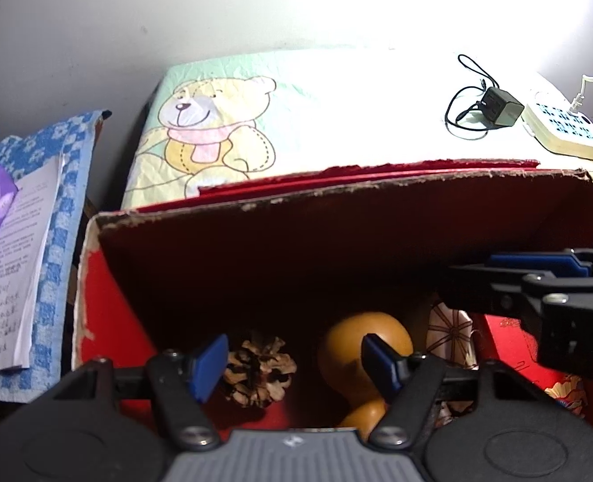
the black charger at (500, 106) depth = 354 mm.
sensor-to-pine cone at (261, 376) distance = 183 mm.
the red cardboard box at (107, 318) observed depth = 122 mm.
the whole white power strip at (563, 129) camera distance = 355 mm.
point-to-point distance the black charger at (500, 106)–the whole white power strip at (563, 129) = 129 mm.
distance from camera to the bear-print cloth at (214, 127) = 364 mm.
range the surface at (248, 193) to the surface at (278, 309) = 120 mm.
